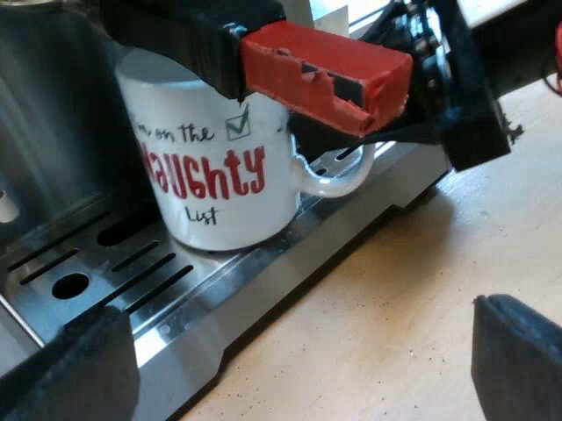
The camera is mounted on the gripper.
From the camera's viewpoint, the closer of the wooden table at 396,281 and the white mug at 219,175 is the white mug.
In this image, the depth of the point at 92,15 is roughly 20.2 cm.
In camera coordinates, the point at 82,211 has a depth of 32.9 cm.
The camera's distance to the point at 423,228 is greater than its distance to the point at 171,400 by 10.3 cm.
